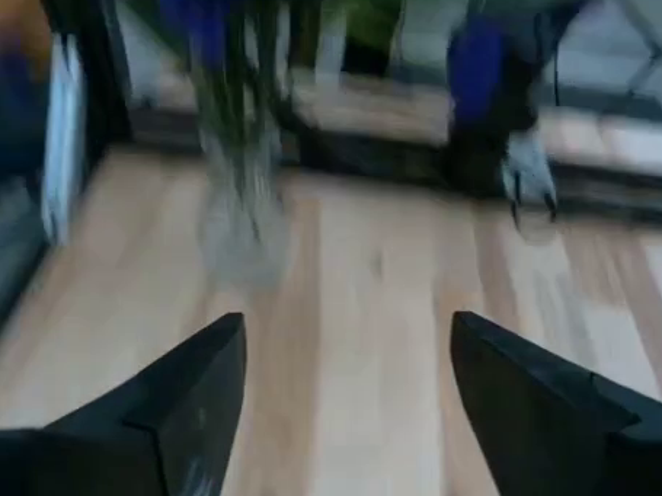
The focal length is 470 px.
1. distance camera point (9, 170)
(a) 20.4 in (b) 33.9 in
(b)
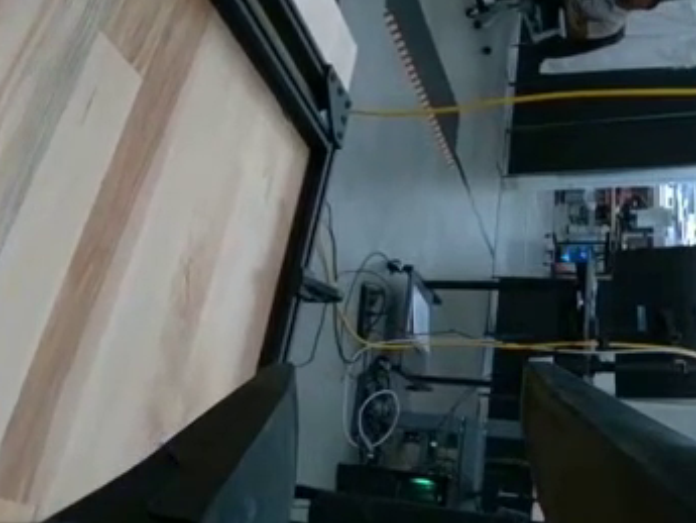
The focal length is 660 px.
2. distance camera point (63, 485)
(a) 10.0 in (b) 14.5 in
(b)
